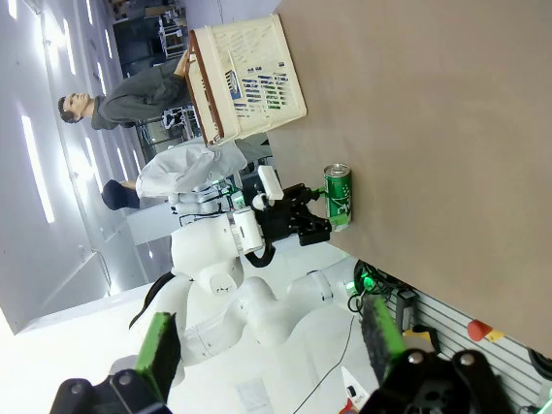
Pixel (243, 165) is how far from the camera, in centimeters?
~208.5 cm.
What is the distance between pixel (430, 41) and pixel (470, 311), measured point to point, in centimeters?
~36.1 cm.
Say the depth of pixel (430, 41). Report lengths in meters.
~0.350 m.
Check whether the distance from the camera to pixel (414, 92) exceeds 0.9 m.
Nope.
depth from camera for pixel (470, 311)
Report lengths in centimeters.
~42.1 cm.
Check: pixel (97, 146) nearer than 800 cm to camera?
Yep.
